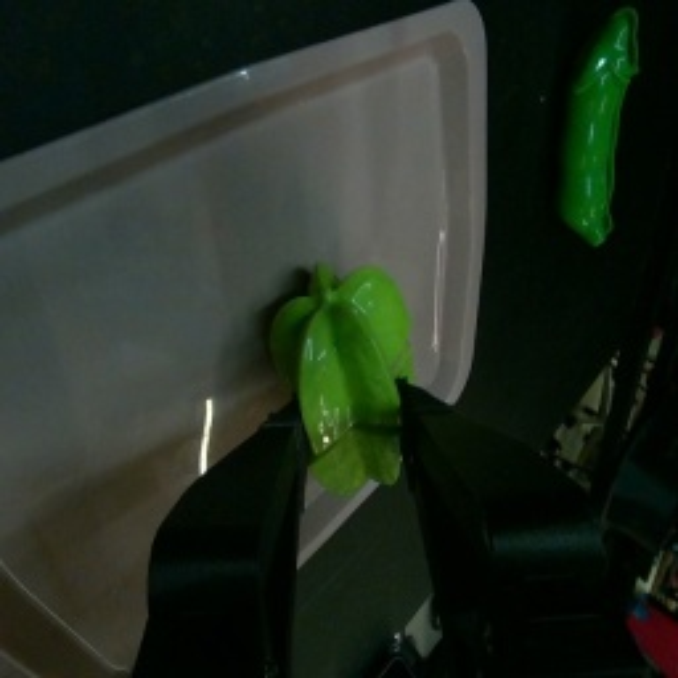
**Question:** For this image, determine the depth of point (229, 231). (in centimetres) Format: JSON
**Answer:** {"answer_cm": 12.2}

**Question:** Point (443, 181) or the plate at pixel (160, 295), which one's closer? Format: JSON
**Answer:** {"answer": "plate at pixel (160, 295)"}

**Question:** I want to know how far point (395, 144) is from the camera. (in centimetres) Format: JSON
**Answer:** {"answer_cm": 15.0}

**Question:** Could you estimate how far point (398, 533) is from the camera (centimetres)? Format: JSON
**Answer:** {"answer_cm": 24.9}

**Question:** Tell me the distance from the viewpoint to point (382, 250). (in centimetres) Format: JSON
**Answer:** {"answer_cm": 16.3}

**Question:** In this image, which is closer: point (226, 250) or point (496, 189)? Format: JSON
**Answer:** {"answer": "point (226, 250)"}

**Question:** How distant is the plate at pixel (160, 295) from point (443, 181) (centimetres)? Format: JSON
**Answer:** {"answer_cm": 11.7}

